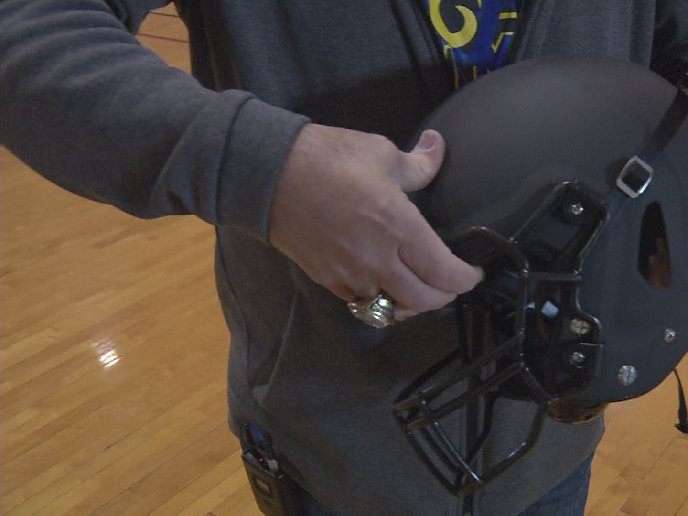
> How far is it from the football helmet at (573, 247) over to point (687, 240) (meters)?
0.104
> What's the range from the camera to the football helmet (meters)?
0.821
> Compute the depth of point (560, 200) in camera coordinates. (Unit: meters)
0.813
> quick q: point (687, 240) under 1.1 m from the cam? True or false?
true
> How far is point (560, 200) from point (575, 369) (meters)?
0.118
